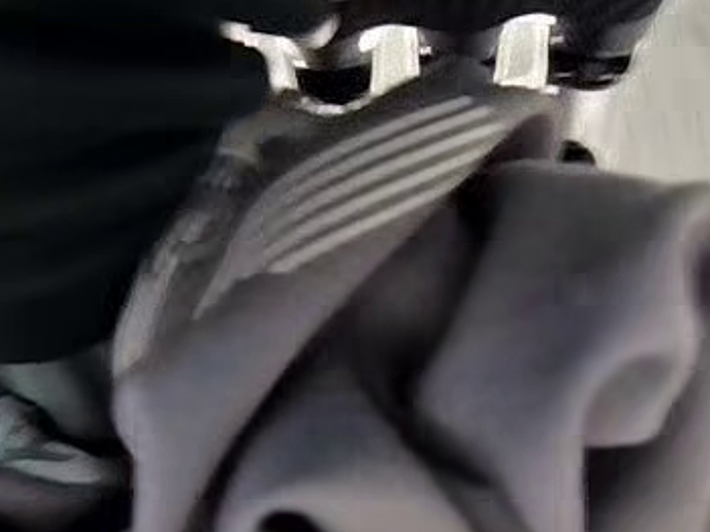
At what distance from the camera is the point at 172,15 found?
0.07m

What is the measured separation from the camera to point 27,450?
7.5cm

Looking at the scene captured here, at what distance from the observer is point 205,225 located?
7.5 centimetres

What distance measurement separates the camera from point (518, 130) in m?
0.07

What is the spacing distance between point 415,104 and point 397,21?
0.035 ft

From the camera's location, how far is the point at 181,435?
0.201 feet

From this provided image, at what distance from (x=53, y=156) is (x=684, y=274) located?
7.0 centimetres

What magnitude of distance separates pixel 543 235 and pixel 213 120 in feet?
0.13

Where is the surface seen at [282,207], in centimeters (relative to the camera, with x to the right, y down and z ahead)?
(-0.8, -0.7, 7.8)

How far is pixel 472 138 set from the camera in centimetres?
7.9

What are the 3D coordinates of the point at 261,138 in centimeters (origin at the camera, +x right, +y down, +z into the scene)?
(-1.1, -1.5, 7.9)

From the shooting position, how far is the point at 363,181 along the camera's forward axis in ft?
0.27

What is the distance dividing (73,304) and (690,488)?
0.253ft

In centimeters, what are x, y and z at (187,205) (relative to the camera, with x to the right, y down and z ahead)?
(-1.8, -0.6, 7.2)

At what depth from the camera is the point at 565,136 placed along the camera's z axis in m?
0.09

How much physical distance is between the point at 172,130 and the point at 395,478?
4.4cm

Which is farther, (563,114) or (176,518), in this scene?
(563,114)

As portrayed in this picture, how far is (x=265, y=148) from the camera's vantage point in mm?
79
